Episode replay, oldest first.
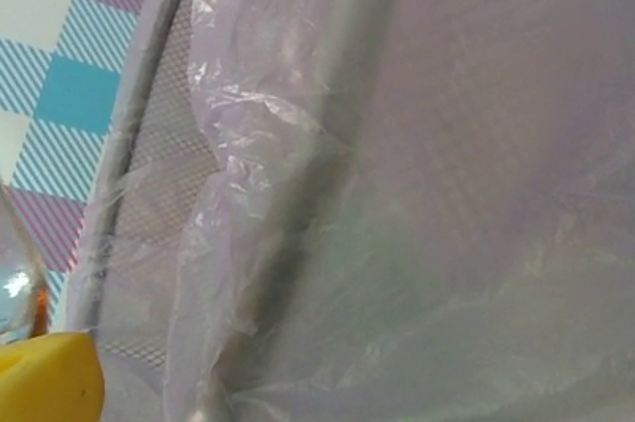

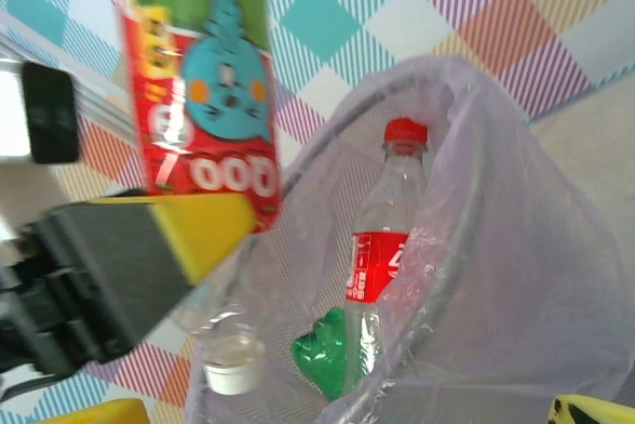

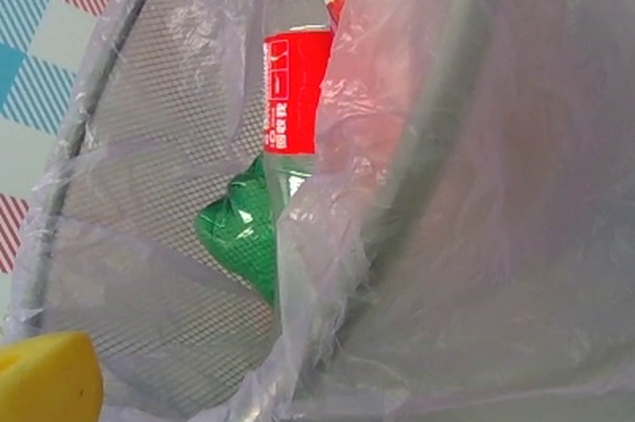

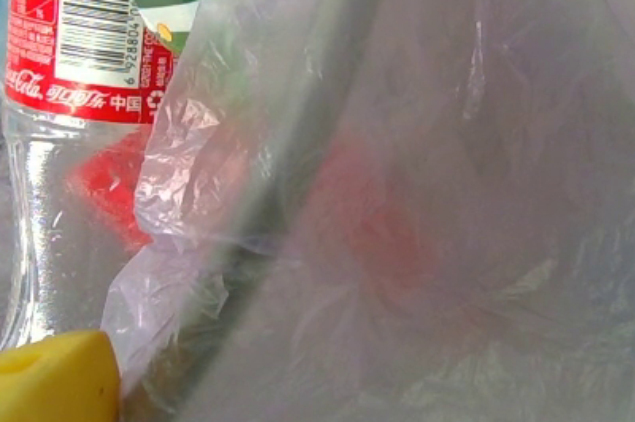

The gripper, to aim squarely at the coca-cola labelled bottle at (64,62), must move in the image up.
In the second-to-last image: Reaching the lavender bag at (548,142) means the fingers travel 2.9 cm to the right, 1.9 cm up and 3.5 cm forward.
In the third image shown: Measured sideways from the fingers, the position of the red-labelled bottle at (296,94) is 3.4 cm to the left.
